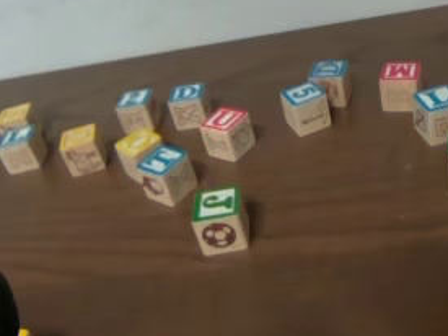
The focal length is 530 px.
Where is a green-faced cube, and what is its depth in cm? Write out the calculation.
Location: (220, 217)
Endpoints: (215, 190), (225, 251)
Apparent span = √((225 - 215)² + (251 - 190)²) = 62 px
Physical span ≈ 3.9 cm
Distance = focal length · physical span / apparent span = 530 · 3.9 / 62 = 33.3 cm
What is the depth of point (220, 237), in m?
0.334
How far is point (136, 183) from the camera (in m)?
0.425
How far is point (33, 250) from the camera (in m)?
0.383
